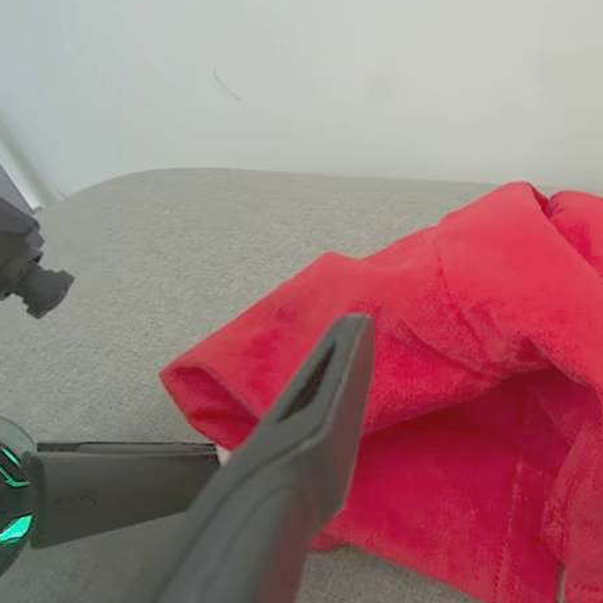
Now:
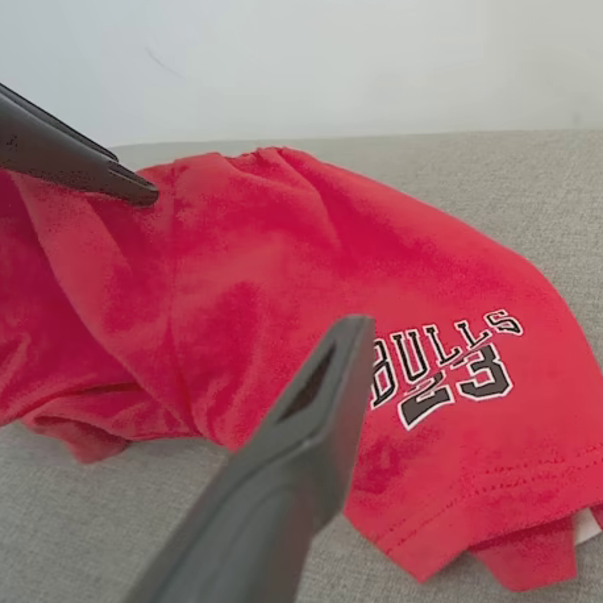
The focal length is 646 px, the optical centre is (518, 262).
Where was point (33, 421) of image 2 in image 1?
moved
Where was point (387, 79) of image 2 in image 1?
[446, 121]
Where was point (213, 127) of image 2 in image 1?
[270, 150]
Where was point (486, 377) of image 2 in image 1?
moved
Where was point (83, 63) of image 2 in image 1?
[149, 79]
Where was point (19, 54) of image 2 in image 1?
[88, 65]
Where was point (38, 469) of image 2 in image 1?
hidden
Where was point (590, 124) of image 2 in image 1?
out of view
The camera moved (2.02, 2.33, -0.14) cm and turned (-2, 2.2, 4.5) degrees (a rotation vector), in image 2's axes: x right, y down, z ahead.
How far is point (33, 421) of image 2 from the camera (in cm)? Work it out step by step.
In image 1: it moved, so can't triangulate
Estimated depth: about 22.6 cm
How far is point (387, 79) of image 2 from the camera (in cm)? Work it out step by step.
In image 1: (446, 121)
Lens distortion: small
Corrected for the turn = (446, 121) rotated by (2, -2.2, -4.5) degrees = (408, 104)
Shift in y = 104 - 79 = 25 px
Pixels from centre = 104 - 262 = -158 px
Depth = (focal length * move down - pixels from centre * move ahead) / shift = (646 * 2.33 - (-158) * (-0.14)) / 25 = (1505.18 - 22.12) / 25 = 1483.06 / 25 = 59.3 cm
